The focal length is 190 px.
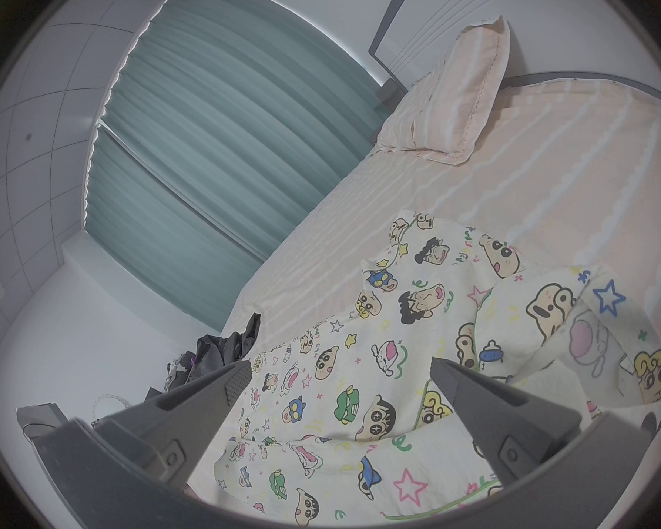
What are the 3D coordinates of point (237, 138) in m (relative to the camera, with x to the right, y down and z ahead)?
(-0.720, -0.971, 1.243)

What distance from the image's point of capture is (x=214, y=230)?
64.29 inches

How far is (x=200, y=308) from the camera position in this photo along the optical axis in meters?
2.151

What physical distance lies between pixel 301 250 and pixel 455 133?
2.166ft

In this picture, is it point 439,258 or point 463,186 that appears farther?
point 463,186

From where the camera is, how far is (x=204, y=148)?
1.255 m

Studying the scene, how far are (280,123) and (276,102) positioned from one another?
16.2 cm

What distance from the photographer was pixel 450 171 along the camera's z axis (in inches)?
12.49

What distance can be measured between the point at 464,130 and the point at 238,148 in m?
1.538

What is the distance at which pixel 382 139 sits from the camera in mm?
725

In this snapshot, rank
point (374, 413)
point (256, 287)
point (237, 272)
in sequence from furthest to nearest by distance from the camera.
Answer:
1. point (237, 272)
2. point (256, 287)
3. point (374, 413)

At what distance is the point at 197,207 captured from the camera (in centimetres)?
151.1

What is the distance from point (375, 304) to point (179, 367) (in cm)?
280.6

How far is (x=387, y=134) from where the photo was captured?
684 millimetres

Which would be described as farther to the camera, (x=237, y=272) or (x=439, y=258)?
(x=237, y=272)

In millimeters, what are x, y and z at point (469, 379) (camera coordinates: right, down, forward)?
(52, 43, 55)

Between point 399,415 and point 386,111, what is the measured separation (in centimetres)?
170.4

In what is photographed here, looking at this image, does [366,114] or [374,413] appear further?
[366,114]

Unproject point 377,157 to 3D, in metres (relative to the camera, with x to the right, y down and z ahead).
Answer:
(0.211, -0.486, 0.795)

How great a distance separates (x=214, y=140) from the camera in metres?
1.232

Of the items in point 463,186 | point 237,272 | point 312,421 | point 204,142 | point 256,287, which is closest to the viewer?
point 312,421

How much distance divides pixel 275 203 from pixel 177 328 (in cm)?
217.0

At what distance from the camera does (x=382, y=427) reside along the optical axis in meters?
0.140
